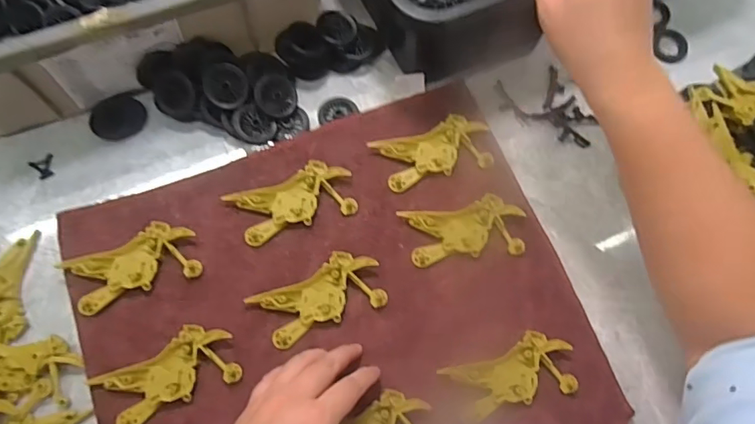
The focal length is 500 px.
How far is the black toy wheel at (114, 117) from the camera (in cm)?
45.3
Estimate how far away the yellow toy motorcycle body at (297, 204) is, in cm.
43.3
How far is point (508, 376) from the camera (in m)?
0.394
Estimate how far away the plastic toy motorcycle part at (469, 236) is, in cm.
43.2
